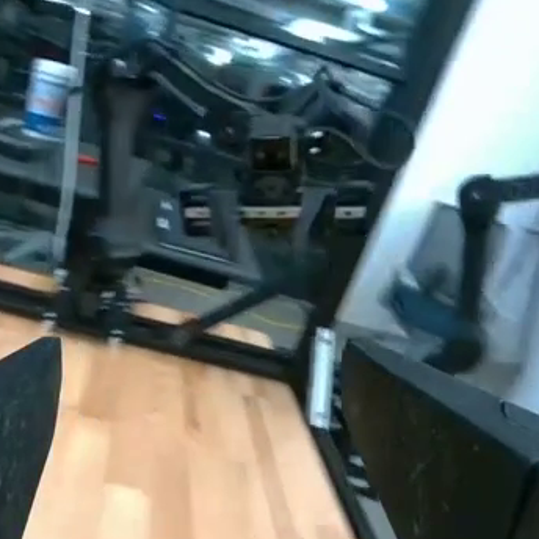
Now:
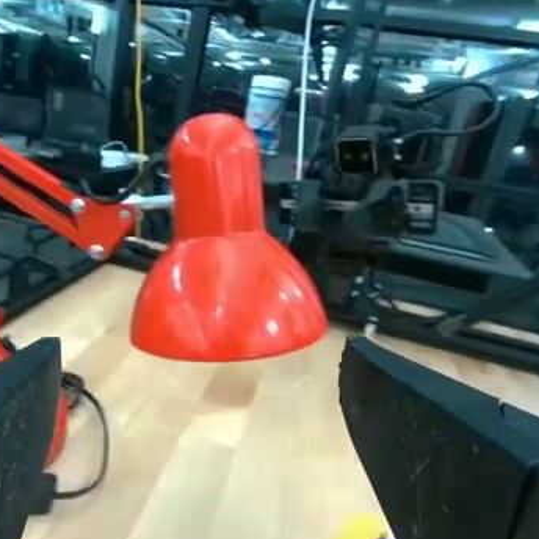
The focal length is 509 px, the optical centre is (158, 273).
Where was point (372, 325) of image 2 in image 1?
[115, 337]
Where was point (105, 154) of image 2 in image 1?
out of view
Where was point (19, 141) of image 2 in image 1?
out of view
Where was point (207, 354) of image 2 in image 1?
out of view
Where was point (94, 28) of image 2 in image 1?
out of view
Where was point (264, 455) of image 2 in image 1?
out of view
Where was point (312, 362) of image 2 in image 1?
hidden
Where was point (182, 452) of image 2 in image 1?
out of view
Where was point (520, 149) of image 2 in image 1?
hidden
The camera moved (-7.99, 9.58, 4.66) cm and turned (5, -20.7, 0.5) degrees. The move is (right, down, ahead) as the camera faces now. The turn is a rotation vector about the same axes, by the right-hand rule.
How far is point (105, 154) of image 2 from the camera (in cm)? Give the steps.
In image 1: out of view, so can't triangulate
Depth ~ 245.7 cm
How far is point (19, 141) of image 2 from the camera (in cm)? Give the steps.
In image 1: out of view, so can't triangulate
Depth ~ 242.7 cm
